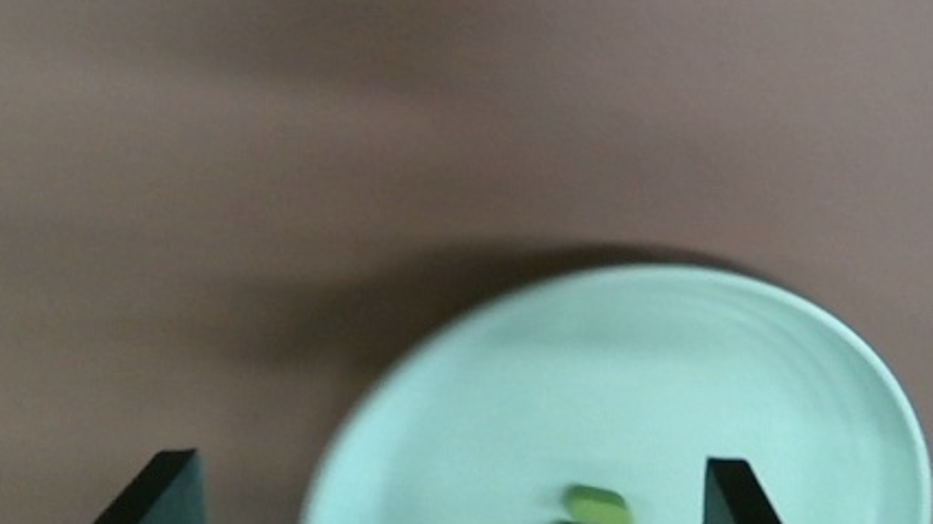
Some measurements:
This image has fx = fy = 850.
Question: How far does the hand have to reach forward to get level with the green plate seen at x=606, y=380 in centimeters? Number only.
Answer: 10.0

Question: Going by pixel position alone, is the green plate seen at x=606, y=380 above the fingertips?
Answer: yes

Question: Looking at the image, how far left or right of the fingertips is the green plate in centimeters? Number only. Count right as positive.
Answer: 4.0

